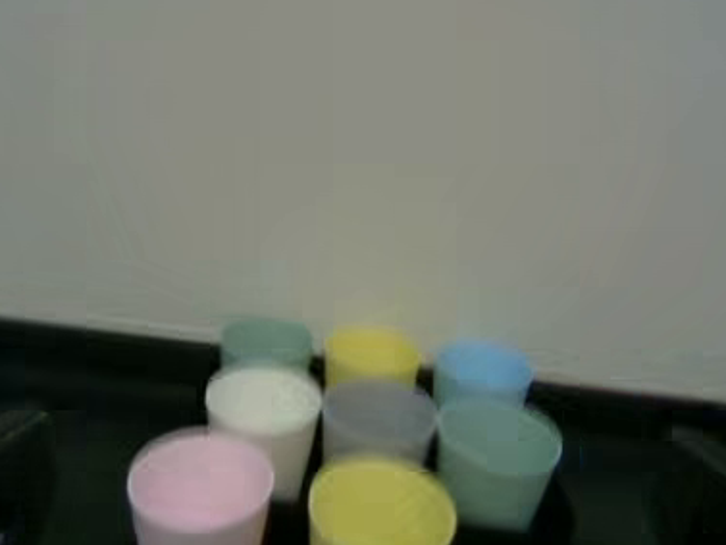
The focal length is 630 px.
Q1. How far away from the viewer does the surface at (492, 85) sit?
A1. 47.1 centimetres

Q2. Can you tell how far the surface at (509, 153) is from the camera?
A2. 48.7 centimetres

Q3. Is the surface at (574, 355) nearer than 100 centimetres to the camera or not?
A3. yep

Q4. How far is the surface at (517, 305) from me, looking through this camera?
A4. 52.8 centimetres

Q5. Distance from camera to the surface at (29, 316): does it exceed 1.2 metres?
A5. nope

